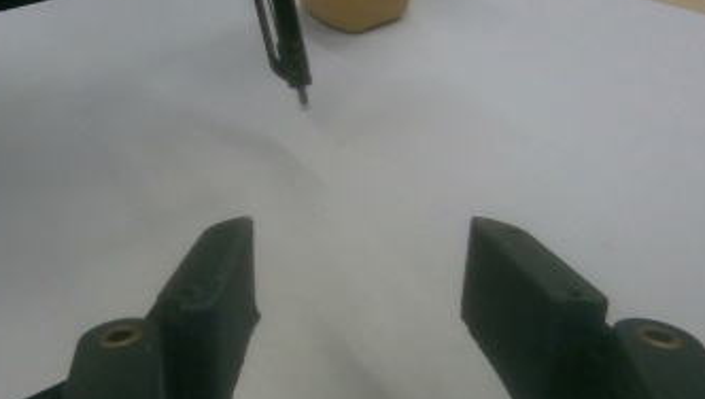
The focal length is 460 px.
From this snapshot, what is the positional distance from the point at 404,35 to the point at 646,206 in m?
0.179

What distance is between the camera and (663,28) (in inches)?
11.82

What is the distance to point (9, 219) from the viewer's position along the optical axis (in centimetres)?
19.5

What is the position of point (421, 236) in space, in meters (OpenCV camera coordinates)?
(0.027, 0.015, 0.187)

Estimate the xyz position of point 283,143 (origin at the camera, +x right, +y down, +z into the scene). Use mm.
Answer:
(-35, -28, 230)

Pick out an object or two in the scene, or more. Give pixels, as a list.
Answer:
- pen (281,30)

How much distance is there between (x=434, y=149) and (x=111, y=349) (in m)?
0.185

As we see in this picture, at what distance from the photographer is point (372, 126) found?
240mm

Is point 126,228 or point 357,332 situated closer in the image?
point 357,332

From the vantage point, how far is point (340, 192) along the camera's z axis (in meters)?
0.206

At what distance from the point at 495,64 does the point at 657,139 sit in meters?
0.093

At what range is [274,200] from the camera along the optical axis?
0.664ft

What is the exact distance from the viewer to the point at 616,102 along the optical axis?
0.816ft

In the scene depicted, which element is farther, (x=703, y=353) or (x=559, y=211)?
(x=559, y=211)

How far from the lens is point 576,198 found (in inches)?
7.93

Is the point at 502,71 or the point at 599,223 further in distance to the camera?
the point at 502,71

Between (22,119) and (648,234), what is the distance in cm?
31.3

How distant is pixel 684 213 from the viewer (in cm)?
19.4
